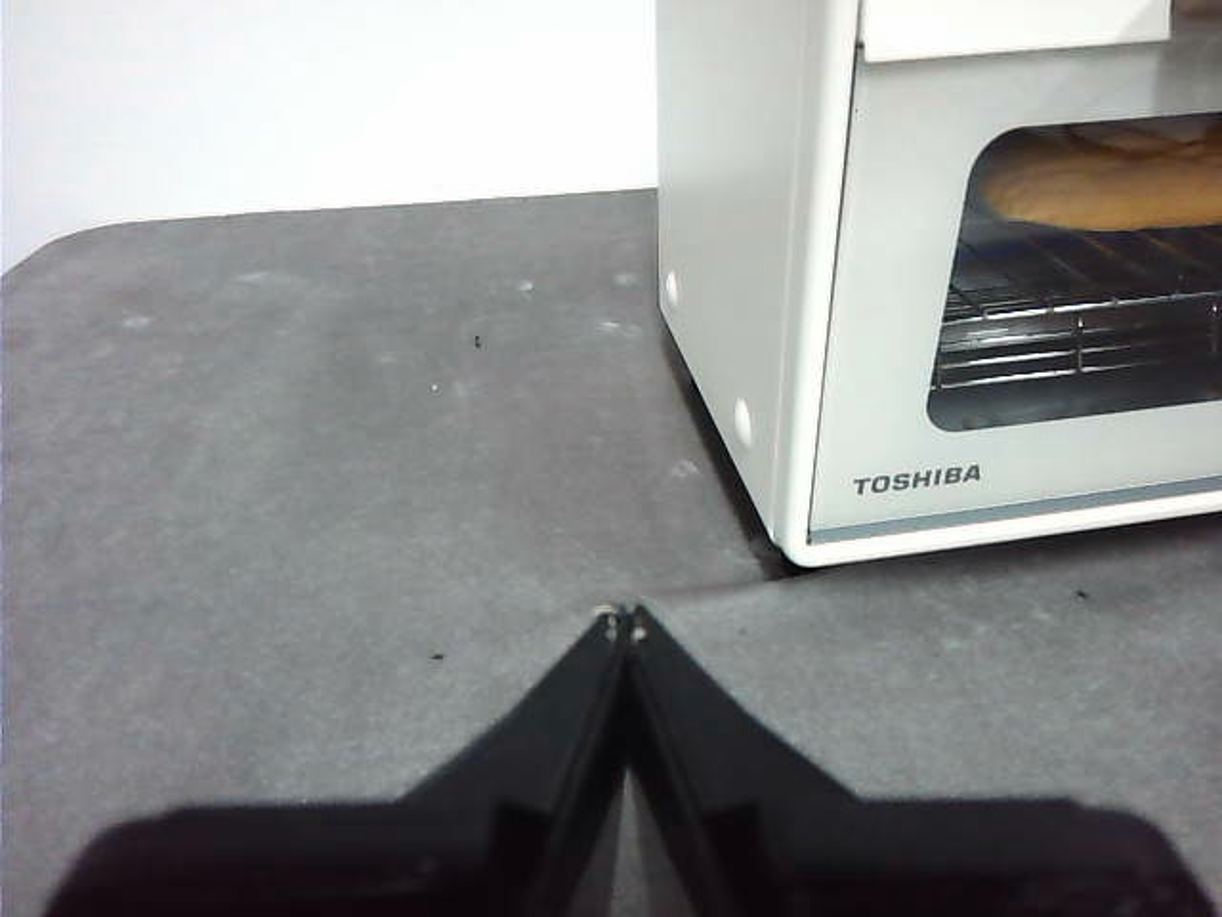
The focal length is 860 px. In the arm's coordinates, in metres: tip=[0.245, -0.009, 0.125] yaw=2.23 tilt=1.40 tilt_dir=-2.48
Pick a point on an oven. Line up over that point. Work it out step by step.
Oven: at (919, 287)
Where the gripper would land: below the image
Error right in the image ≈ 0.076 m
Error up in the image ≈ 0.124 m
Image right, in the arm's axes = (cos(yaw), sin(yaw)) = (cos(2.23), sin(2.23)) = (-0.612, 0.790)
Image up, in the arm's axes = (-sin(yaw), cos(yaw)) = (-0.790, -0.612)
Move = error right × image right + error up × image up = 0.076 × (-0.612, 0.790) + 0.124 × (-0.790, -0.612) = (-0.144, -0.016) m
Target = tip + move = (0.245, -0.009) + (-0.144, -0.016) = (0.101, -0.025) m
Length of the move = √((-0.144)² + (-0.016)²) = 0.145 m
Lined up before moving (within 0.02 m)? 0.145 ≥ 0.02, so no
